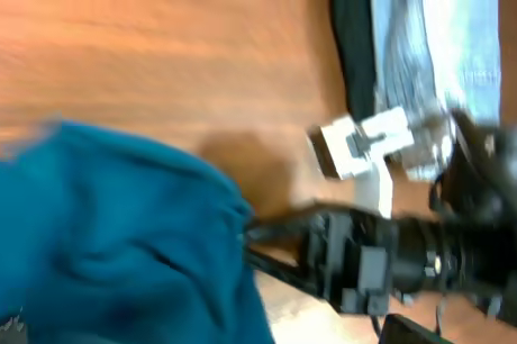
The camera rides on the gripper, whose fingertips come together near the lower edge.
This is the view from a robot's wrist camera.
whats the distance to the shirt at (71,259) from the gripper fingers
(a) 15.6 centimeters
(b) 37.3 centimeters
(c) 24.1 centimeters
a
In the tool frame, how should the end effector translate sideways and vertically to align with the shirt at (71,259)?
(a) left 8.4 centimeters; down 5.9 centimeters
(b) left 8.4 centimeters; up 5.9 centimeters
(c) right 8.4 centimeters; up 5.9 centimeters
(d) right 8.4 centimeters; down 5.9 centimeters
a
